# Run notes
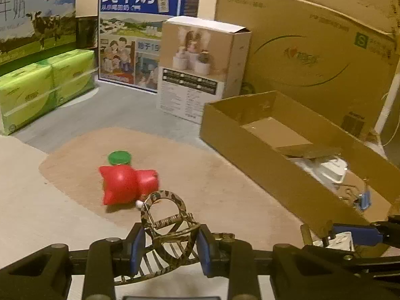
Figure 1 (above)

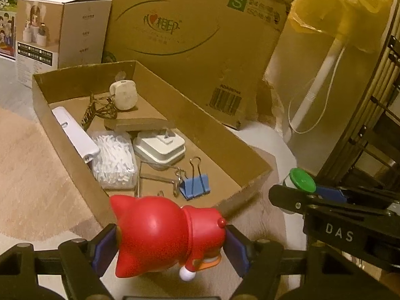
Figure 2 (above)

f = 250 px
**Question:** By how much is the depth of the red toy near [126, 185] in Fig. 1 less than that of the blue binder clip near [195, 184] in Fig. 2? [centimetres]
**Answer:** 5.7

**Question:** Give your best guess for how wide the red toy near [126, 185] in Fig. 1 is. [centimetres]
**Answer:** 4.3

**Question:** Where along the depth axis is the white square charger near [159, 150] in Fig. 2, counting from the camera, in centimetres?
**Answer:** 34.3

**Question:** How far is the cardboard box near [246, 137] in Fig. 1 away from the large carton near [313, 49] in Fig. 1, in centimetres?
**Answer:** 27.6

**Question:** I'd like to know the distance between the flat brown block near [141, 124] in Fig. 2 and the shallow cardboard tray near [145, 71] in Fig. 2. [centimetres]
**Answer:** 17.1

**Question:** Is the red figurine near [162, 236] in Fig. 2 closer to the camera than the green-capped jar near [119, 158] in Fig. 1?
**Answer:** Yes

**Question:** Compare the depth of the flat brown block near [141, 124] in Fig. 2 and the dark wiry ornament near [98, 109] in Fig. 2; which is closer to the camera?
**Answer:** flat brown block

